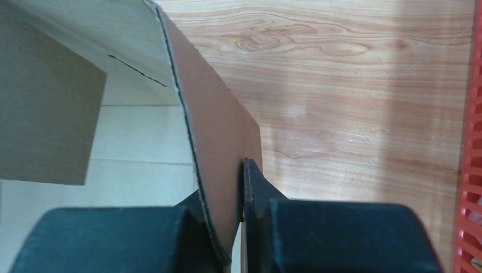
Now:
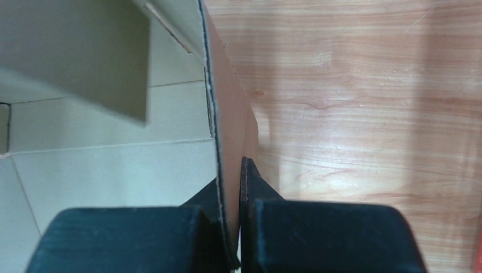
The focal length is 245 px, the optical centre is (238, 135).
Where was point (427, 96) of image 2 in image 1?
[392, 156]
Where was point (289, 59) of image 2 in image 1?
[266, 108]
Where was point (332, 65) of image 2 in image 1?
[305, 118]
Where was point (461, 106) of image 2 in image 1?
[425, 169]
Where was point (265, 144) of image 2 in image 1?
hidden
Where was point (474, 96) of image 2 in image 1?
[436, 161]
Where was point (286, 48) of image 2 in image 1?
[264, 97]
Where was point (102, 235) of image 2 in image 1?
on the gripper
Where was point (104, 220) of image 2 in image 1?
on the gripper
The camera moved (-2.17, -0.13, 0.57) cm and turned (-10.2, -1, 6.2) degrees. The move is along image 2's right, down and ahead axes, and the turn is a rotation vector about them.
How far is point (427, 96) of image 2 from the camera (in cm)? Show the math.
In image 1: (392, 156)
Lens distortion: small
Without the rotation = (392, 156) rotated by (10.2, 1, -6.2) degrees = (398, 95)
Disparity in x = 398 − 427 = -29 px
Pixels from centre = 398 − 238 = 160 px
Depth = (focal length × move right − pixels from centre × move ahead) / disparity = (245 × (-2.17) − 160 × 0.57) / (-29) = (-531.65 − 91.2) / (-29) = -622.85 / (-29) = 21.5 cm
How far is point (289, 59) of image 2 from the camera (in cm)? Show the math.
In image 1: (266, 108)
Lens distortion: small
Without the rotation = (266, 108) rotated by (10.2, 1, -6.2) degrees = (266, 59)
Disparity in x = 266 − 289 = -23 px
Pixels from centre = 266 − 238 = 28 px
Depth = (focal length × move right − pixels from centre × move ahead) / disparity = (245 × (-2.17) − 28 × 0.57) / (-23) = (-531.65 − 15.96) / (-23) = -547.61 / (-23) = 23.8 cm
